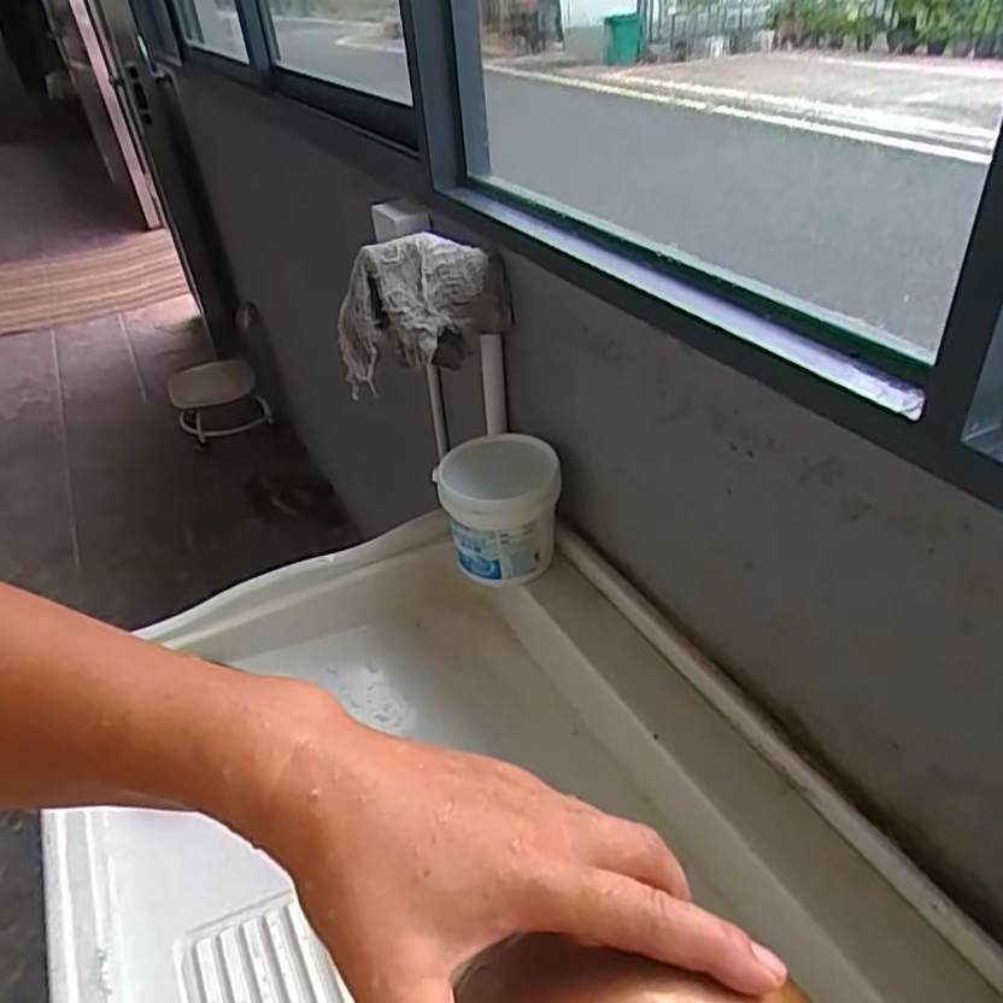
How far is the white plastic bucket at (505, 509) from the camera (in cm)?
82.4
